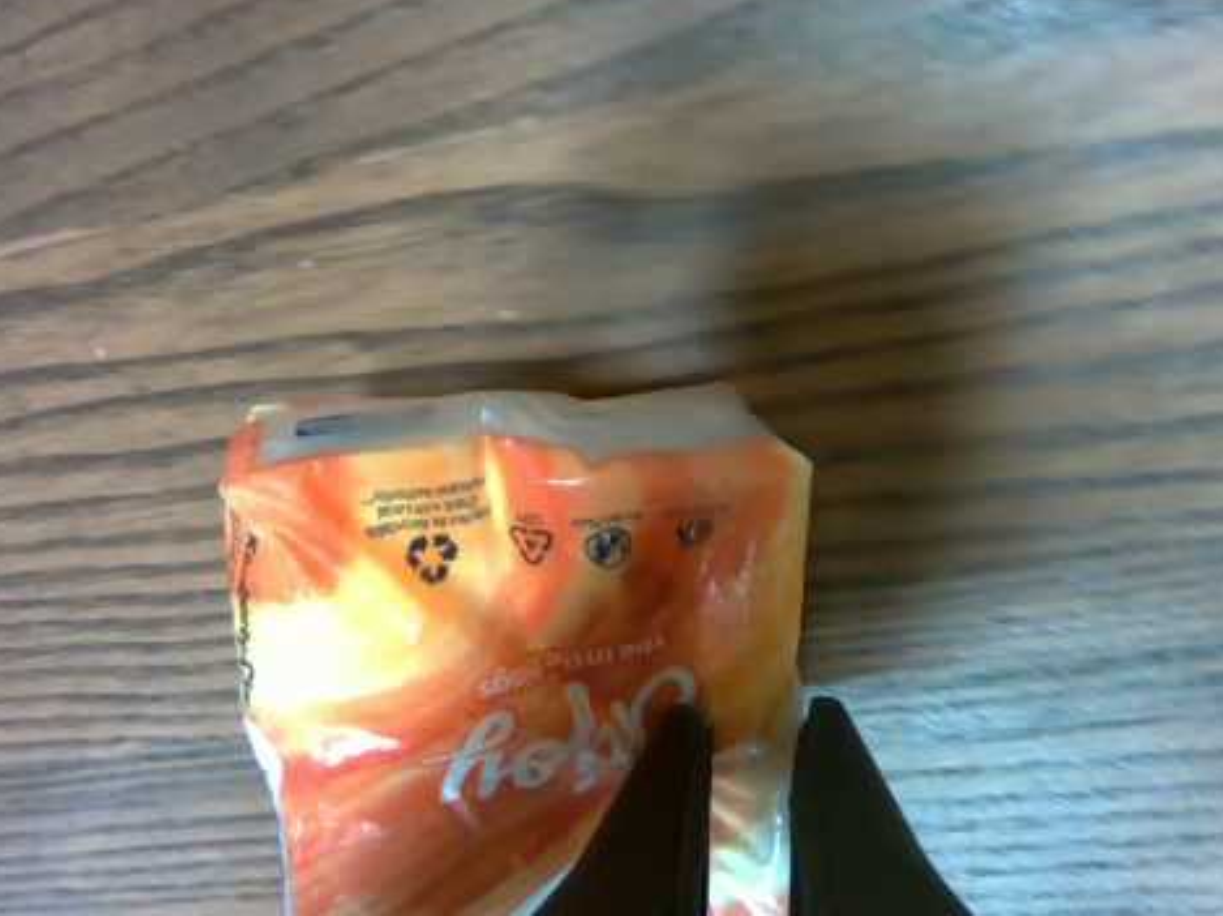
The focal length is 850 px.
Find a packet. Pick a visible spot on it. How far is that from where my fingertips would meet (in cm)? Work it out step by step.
Where the fingertips would meet: at (729, 748), depth ≈ 9.5 cm
Packet: at (517, 554), depth ≈ 8.6 cm
Forward = object depth - fingertip depth = 8.6 - 9.5 = -0.9 cm
Right of the fingertips ≈ -2.1 cm
Down from the fingertips ≈ -2.3 cm
Distance = √(forward² + right² + down²) = √((-0.9)² + (-2.1)² + (-2.3)²) = 3.2 cm
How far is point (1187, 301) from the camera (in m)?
0.089
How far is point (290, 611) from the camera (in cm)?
8.7
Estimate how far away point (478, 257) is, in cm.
9.9
